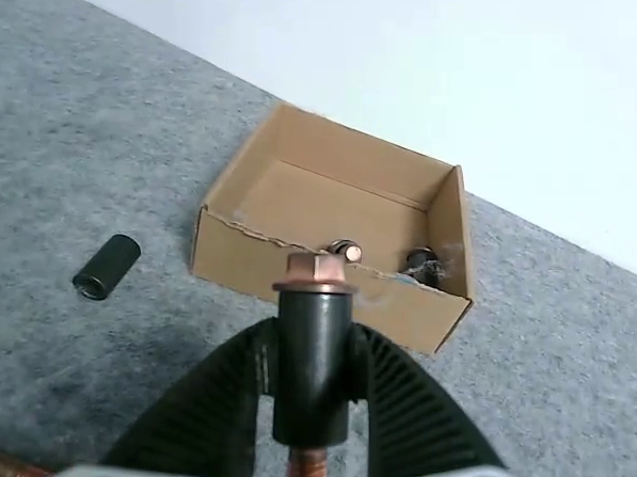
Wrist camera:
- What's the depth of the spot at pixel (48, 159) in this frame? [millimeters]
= 318
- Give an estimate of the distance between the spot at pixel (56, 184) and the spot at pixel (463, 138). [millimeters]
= 327
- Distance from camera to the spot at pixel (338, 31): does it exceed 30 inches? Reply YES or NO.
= NO.
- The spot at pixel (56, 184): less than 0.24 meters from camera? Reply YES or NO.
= NO.
